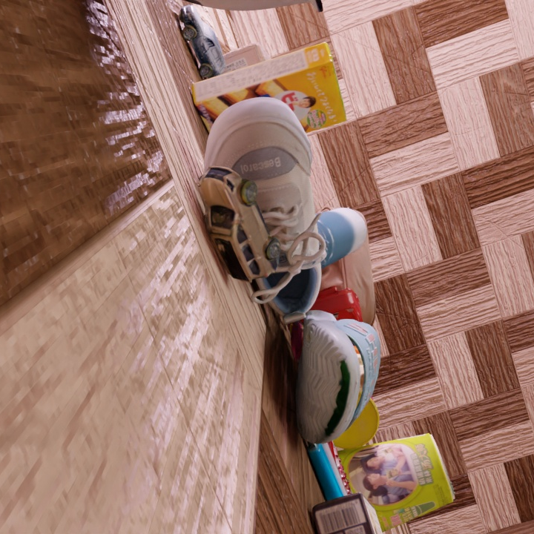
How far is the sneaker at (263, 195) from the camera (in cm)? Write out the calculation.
Opposite edges: (251, 98), (288, 322)
Physical size across the line of sight ~ 19.2 cm
Apparent size = sqrt((288 - 251)**2 + (322 - 98)**2) = 227 px
Focal length ~ 680 px
Distance from the camera = focal length * physical size / apparent size = 680 * 19.2 / 227 = 57.5 cm
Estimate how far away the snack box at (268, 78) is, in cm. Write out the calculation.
Opposite edges: (203, 119), (338, 81)
Physical size across the line of sight ~ 14.1 cm
Apparent size = sqrt((338 - 203)**2 + (119 - 81)**2) = 140 px
Distance from the camera = focal length * physical size / apparent size = 680 * 14.1 / 140 = 68.5 cm
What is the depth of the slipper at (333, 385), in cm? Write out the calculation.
Opposite edges: (328, 313), (312, 444)
Physical size across the line of sight ~ 12.5 cm
Apparent size = sqrt((328 - 312)**2 + (444 - 313)**2) = 132 px
Distance from the camera = focal length * physical size / apparent size = 680 * 12.5 / 132 = 64.4 cm
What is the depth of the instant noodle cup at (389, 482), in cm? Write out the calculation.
Opposite edges: (350, 486), (439, 451)
Physical size across the line of sight ~ 11.1 cm
Apparent size = sqrt((439 - 350)**2 + (486 - 451)**2) = 96 px
Distance from the camera = focal length * physical size / apparent size = 680 * 11.1 / 96 = 78.6 cm
